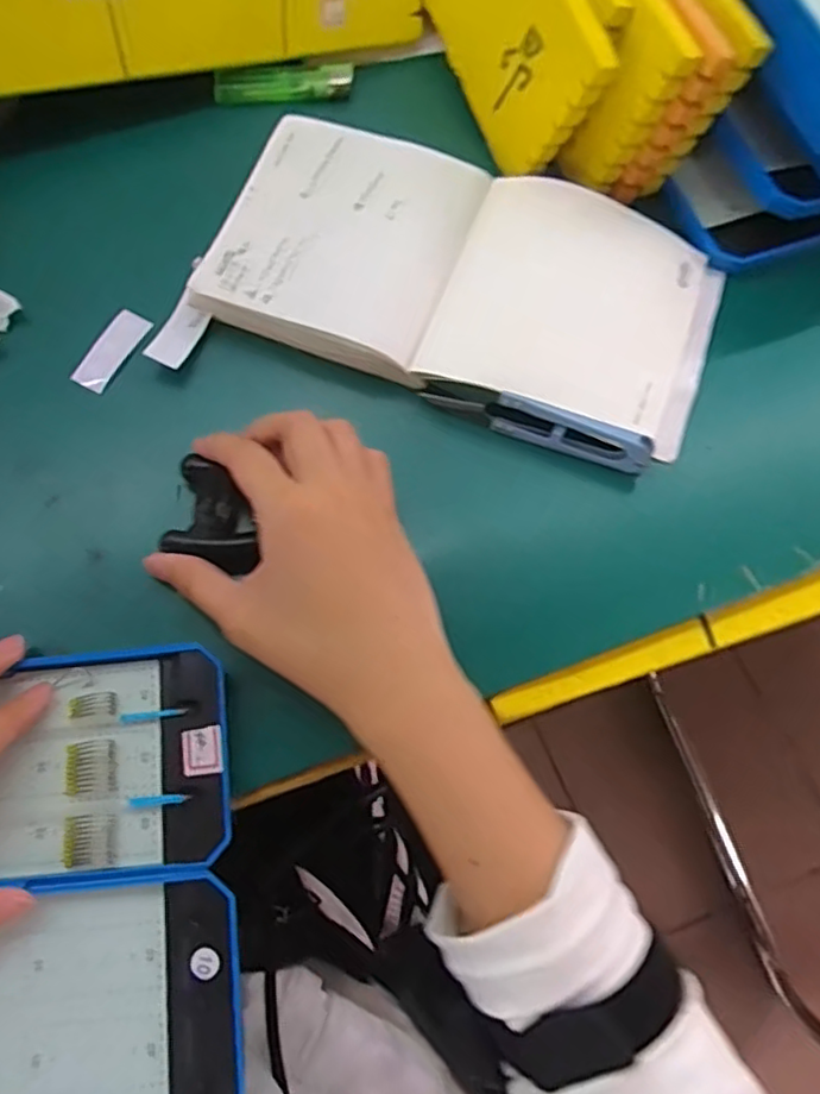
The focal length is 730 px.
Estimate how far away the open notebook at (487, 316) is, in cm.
35.9
